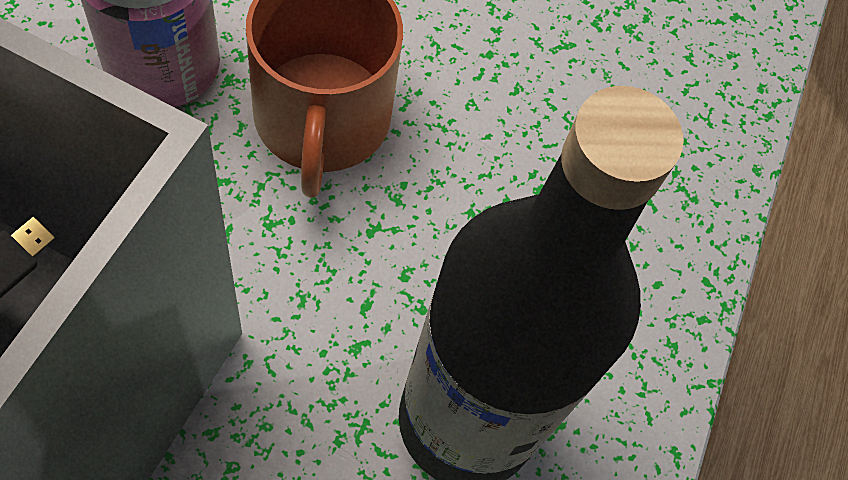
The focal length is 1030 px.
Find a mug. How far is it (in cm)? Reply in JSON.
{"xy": [323, 61], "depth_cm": 63.1}
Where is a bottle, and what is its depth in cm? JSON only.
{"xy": [537, 297], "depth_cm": 34.0}
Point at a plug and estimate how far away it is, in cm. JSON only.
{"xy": [21, 252], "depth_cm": 40.4}
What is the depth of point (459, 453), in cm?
47.5
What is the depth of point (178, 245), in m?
0.39
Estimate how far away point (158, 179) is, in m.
0.35
